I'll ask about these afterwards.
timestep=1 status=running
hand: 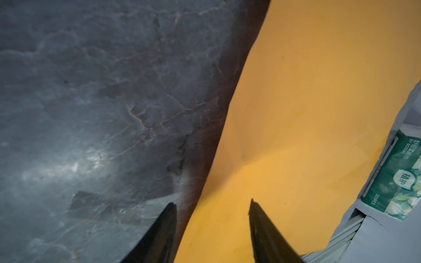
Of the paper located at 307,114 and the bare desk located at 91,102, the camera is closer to the bare desk.
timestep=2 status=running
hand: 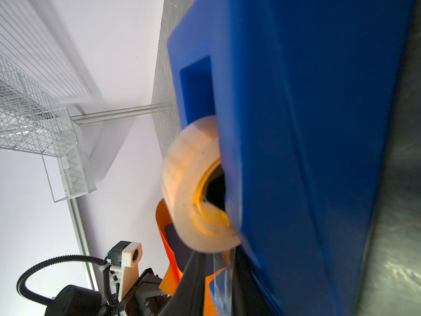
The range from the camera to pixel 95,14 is 12.3 inches.
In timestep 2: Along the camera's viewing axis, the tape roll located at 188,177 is 2.2 inches out.
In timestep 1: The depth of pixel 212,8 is 2.9 inches.
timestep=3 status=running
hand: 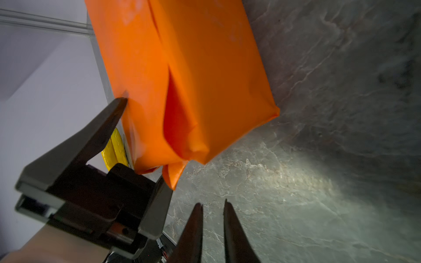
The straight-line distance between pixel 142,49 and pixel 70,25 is 31.4 inches.
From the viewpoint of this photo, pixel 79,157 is 4.6 inches away.
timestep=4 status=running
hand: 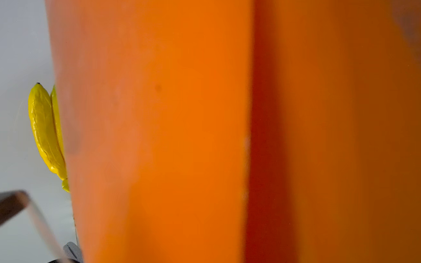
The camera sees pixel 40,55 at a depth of 21.7 inches.
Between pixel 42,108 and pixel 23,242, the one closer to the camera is pixel 42,108.
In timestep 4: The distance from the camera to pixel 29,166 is 23.0 inches.
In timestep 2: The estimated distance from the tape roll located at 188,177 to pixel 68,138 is 27.2 inches.
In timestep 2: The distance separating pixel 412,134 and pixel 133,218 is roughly 36.1 inches.
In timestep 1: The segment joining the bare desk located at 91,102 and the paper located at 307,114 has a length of 5.7 inches.
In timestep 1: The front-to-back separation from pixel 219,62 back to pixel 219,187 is 1.3 inches.
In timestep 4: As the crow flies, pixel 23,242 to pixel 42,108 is 14.9 inches.
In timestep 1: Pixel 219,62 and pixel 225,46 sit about 0.3 inches from each other.
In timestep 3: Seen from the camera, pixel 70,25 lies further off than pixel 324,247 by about 18.8 inches.
